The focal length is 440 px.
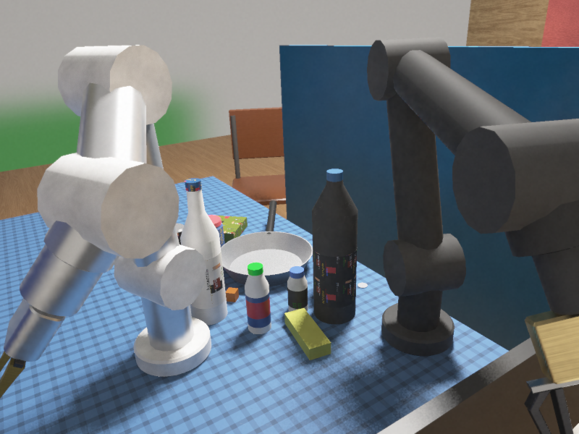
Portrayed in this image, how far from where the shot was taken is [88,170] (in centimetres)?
47.6

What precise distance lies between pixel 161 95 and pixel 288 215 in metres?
1.535

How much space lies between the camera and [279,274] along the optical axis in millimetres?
1017

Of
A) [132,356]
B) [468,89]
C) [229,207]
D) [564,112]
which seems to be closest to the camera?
[468,89]

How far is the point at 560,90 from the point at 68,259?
1.017 m

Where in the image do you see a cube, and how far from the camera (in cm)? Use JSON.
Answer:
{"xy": [231, 294], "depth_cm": 98.6}

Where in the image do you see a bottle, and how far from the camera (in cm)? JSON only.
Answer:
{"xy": [258, 299], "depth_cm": 85.3}

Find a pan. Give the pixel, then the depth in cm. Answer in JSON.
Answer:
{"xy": [266, 252], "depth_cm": 120.0}

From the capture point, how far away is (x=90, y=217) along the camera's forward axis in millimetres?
452

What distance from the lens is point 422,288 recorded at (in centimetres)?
76.7

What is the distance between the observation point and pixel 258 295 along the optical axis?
2.789 feet

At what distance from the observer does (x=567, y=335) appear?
0.409 meters

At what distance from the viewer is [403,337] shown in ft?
2.646

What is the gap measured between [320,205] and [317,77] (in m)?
1.009

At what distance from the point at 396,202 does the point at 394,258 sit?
10.0cm

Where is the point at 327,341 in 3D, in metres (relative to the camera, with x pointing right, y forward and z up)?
(0.070, 0.818, -0.228)

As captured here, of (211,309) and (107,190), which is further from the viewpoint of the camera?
(211,309)

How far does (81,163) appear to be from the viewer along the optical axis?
49.1 cm

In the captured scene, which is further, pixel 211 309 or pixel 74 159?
pixel 211 309

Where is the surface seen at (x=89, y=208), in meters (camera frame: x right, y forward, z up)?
(-0.203, 0.451, 0.008)
